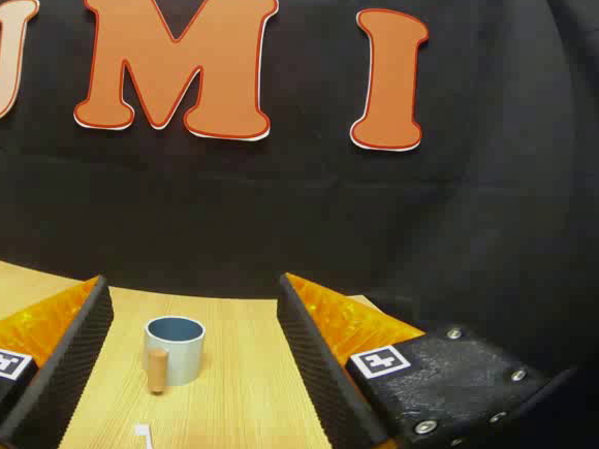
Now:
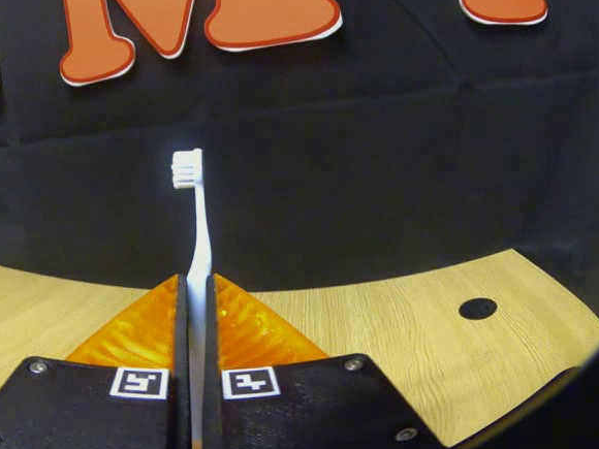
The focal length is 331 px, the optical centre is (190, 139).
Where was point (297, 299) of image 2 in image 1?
[196, 300]
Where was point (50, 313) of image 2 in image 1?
[9, 287]
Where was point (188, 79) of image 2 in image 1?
[161, 142]
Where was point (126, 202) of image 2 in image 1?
[91, 214]
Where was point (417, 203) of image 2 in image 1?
[287, 249]
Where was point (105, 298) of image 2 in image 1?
[46, 286]
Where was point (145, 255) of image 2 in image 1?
[92, 254]
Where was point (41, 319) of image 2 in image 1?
[4, 294]
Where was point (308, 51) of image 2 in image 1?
[243, 143]
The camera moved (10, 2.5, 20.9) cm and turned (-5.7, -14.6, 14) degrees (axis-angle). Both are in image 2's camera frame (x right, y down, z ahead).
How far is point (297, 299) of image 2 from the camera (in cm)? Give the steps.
Match in image 1: (196, 300)
Lens distortion: too large to triangulate
Estimated depth ≈ 40.6 cm
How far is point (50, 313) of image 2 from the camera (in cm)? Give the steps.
Match in image 1: (9, 287)
Lens distortion: too large to triangulate
Estimated depth ≈ 45.1 cm
